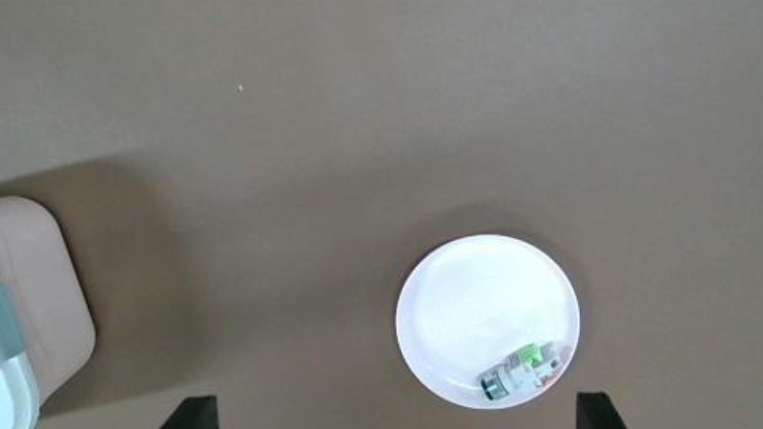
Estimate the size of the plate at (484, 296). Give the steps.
Physical size ≈ 18.3 cm
Edges: (397, 322), (578, 322)
Size in the image = 578 - 397 = 181 px
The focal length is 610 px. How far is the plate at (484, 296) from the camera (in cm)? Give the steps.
Depth = focal length * physical size / size in the image = 610 * 18.3 / 181 = 61.7 cm
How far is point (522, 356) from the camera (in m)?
0.618
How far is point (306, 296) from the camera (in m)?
0.631
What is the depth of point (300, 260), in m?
0.625
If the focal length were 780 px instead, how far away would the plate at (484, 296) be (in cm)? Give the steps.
Depth = focal length * physical size / size in the image = 780 * 18.3 / 181 = 78.9 cm
